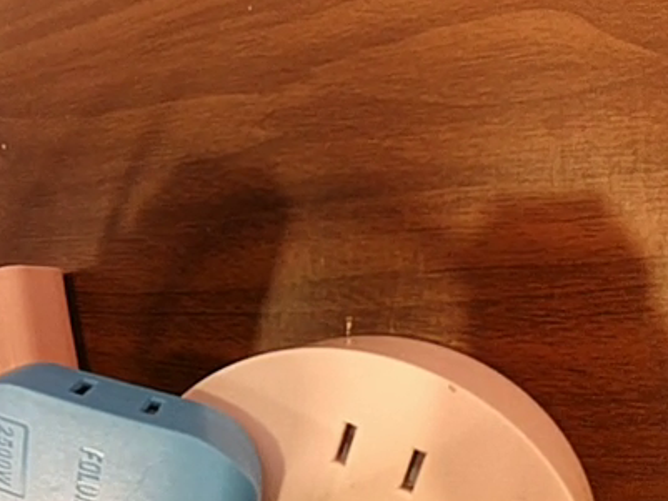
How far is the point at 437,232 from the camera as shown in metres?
0.119

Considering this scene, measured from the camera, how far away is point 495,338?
0.113 metres

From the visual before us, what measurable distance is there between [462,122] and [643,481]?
0.279 feet

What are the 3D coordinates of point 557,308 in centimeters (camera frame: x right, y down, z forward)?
(4.5, 1.1, 10.8)

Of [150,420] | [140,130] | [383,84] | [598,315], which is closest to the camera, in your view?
[150,420]

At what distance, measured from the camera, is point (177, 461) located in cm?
8.0

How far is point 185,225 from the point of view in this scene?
0.145 m

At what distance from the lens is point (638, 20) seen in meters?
0.105

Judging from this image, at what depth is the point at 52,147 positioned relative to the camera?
0.560 ft

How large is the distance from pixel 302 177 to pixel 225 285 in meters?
0.033

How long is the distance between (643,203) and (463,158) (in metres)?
0.039

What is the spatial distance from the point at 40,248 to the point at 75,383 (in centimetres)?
10.1

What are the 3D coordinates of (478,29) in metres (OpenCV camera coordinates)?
(0.033, -0.050, 0.119)

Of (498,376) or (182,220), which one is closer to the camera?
(498,376)

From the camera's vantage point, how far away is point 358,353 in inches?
3.64

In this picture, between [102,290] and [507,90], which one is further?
[102,290]

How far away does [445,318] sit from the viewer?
11.7cm

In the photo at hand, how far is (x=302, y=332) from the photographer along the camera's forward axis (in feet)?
0.425

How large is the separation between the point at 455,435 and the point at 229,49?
0.373 feet

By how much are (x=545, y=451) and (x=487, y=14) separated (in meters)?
0.093

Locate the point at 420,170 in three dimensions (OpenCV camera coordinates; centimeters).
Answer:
(1.9, -1.7, 12.2)

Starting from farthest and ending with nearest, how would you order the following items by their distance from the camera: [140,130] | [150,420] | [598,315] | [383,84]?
[140,130], [383,84], [598,315], [150,420]

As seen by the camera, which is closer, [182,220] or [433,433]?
[433,433]
